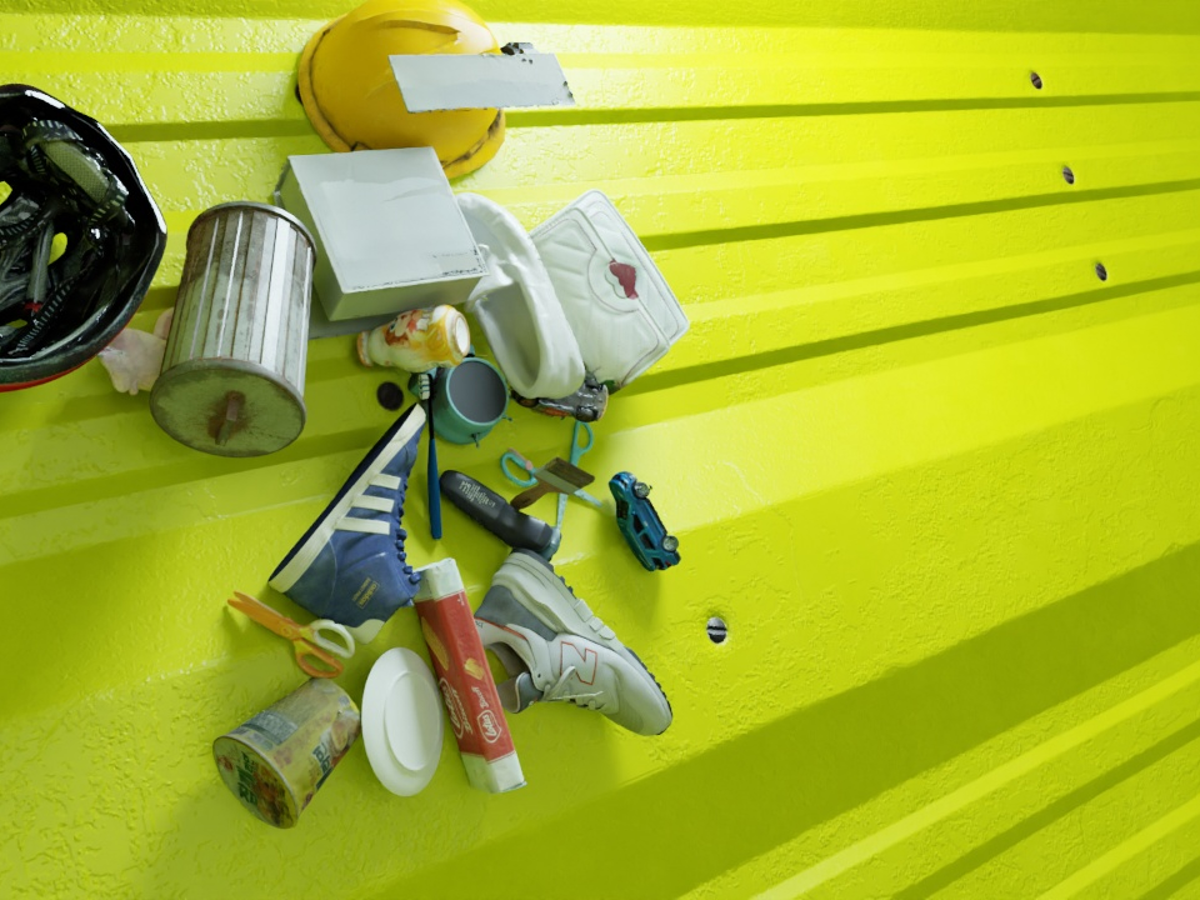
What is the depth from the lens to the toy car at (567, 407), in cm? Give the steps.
Opposite edges: (519, 404), (609, 389)
True size parallel to the image plane: about 9.9 cm
Apparent size = sqrt((609 - 519)^2 + (404 - 389)^2) = 91 px
Focal length: about 1150 px
Depth = focal length * true size / apparent size = 1150 * 9.9 / 91 = 125.1 cm
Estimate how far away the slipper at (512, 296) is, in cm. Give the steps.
Opposite edges: (461, 193), (555, 398)
True size parallel to the image plane: about 23.5 cm
Apparent size = sqrt((555 - 461)^2 + (398 - 193)^2) = 226 px
Depth = focal length * true size / apparent size = 1150 * 23.5 / 226 = 119.6 cm
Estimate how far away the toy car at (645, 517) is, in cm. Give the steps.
Opposite edges: (616, 473), (666, 569)
True size parallel to the image plane: about 11.8 cm
Apparent size = sqrt((666 - 616)^2 + (569 - 473)^2) = 108 px
Depth = focal length * true size / apparent size = 1150 * 11.8 / 108 = 125.6 cm
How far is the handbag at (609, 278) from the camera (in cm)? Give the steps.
Opposite edges: (558, 211), (652, 366)
True size parallel to the image plane: about 20.0 cm
Apparent size = sqrt((652 - 558)^2 + (366 - 211)^2) = 181 px
Depth = focal length * true size / apparent size = 1150 * 20.0 / 181 = 127.1 cm
